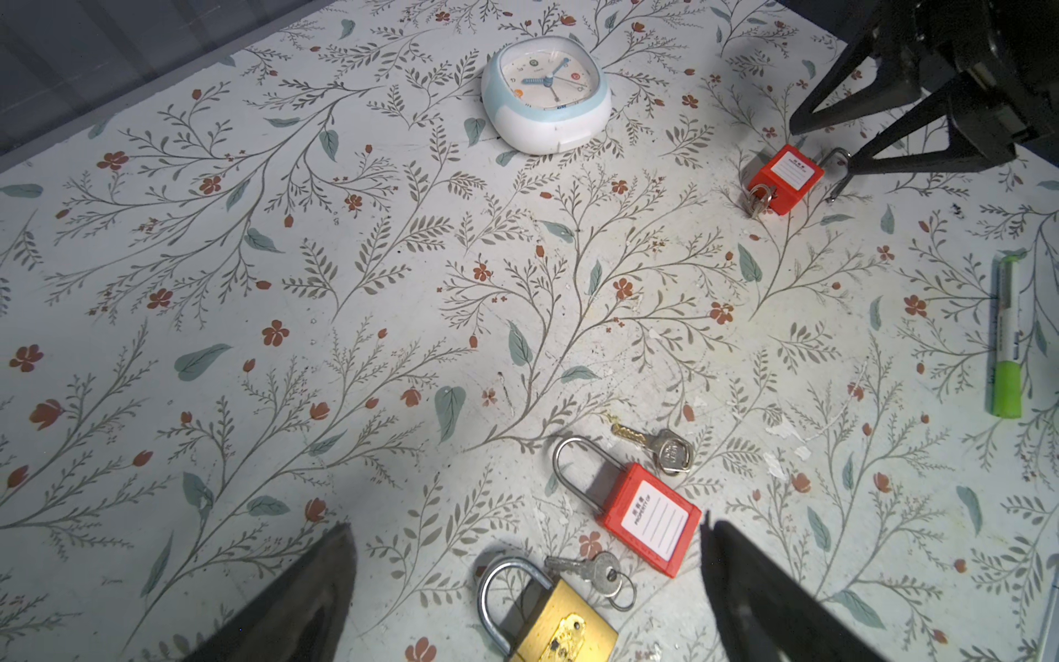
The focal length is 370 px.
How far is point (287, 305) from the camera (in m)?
0.25
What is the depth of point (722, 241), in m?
0.30
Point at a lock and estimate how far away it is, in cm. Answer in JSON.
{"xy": [568, 633], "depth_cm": 18.9}
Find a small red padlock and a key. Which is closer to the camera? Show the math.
Small red padlock: pixel (645, 513), depth ≈ 20.9 cm
Key: pixel (670, 451), depth ≈ 23.9 cm
Comparison: 20.9 < 23.9
Closer to the camera: small red padlock
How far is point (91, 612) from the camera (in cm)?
18.9
